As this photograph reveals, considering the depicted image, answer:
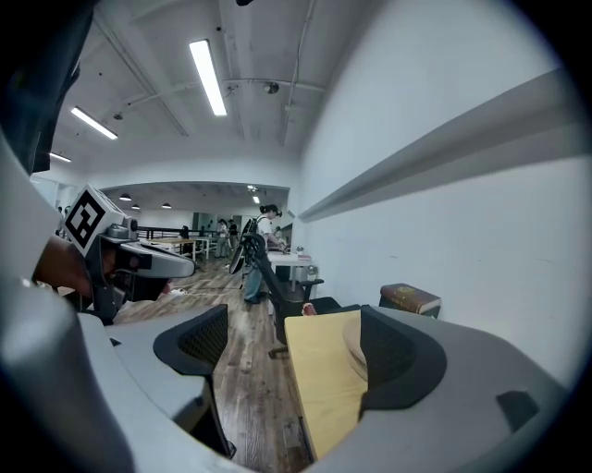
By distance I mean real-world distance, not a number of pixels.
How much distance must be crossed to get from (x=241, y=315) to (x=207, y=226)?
12.213 ft

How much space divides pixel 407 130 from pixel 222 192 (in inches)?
190.57

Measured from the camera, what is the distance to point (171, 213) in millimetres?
3867

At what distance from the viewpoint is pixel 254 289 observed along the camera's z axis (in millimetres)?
1909

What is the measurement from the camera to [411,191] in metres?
0.595

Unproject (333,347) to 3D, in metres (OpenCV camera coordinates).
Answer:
(0.115, 0.335, 0.354)

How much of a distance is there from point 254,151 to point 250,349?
3.286 metres

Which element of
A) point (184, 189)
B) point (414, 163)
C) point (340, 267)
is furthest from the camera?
point (184, 189)

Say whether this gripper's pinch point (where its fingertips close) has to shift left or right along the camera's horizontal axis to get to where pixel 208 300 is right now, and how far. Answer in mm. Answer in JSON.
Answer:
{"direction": "left", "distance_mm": 1224}

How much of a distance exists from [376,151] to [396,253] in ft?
1.887

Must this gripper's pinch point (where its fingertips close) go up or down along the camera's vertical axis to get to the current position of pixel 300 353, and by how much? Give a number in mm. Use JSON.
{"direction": "down", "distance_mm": 278}

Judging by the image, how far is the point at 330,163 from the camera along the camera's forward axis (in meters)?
1.278

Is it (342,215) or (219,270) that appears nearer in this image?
(342,215)

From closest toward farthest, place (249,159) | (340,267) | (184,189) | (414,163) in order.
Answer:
1. (414,163)
2. (340,267)
3. (249,159)
4. (184,189)

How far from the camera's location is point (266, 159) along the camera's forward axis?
2691 mm

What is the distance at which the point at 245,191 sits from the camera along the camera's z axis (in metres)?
4.353

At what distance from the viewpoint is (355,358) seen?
0.981 ft

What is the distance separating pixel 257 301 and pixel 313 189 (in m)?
1.760

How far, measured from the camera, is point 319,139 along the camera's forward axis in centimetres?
162.5

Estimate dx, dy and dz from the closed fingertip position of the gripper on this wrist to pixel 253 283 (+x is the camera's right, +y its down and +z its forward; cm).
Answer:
(-58.5, 60.5, 181.0)

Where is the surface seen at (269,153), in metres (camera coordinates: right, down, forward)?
(-0.544, -1.770, 2.705)

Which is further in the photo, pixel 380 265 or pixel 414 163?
pixel 380 265

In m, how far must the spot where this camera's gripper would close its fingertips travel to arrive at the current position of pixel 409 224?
0.790

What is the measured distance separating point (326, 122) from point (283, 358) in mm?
2491

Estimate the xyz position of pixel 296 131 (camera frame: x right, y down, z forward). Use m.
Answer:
(0.021, -2.026, 2.329)

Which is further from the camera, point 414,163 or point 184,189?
point 184,189

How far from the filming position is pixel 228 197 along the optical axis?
166.72 inches
